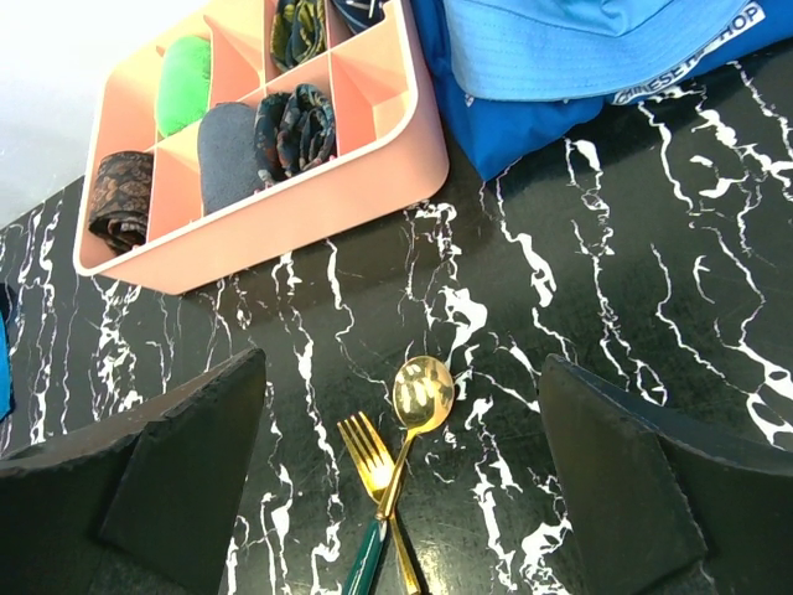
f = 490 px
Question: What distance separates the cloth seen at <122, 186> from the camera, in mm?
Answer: 388 mm

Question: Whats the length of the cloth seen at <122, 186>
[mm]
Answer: 83 mm

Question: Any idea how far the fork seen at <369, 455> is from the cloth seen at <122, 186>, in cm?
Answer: 29.1 cm

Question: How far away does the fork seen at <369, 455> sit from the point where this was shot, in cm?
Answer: 31.1 cm

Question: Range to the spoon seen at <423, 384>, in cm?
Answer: 28.4 cm

